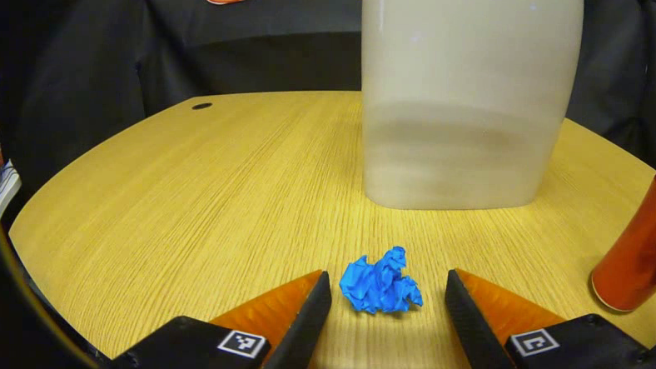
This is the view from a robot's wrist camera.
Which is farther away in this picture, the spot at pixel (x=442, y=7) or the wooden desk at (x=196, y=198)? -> the wooden desk at (x=196, y=198)
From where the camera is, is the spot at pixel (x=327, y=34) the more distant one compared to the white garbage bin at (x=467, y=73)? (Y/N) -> Y
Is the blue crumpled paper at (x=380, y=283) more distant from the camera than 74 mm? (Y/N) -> Y
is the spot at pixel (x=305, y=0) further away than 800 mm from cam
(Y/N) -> N
